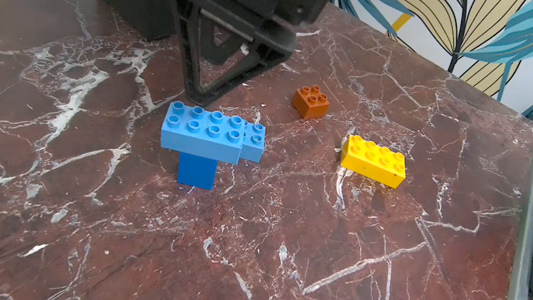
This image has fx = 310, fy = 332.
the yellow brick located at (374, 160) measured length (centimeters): 7.0
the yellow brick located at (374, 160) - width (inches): 1.4
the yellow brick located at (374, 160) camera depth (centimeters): 32.8
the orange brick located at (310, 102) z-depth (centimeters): 36.7
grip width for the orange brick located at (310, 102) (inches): 1.5
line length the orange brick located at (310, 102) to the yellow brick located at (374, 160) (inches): 3.8
